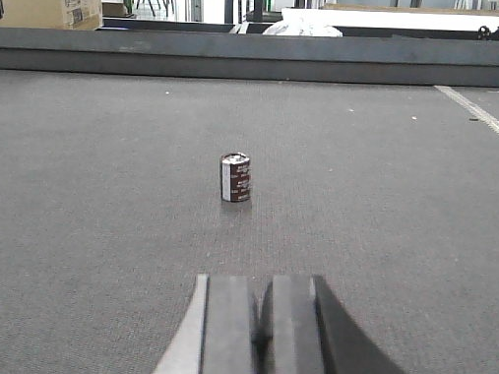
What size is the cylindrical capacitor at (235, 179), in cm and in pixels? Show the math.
True size ≈ 4.8 cm
Endpoints: (235, 153), (235, 202)
Size in the image = 202 - 153 = 49 px
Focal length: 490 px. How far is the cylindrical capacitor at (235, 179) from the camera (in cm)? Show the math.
Distance from the camera = focal length * true size / size in the image = 490 * 4.8 / 49 = 48.0 cm
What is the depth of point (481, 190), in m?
0.516
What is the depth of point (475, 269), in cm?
39.0
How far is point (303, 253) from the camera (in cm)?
40.1
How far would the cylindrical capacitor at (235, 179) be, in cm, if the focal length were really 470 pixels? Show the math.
Distance from the camera = focal length * true size / size in the image = 470 * 4.8 / 49 = 46.0 cm
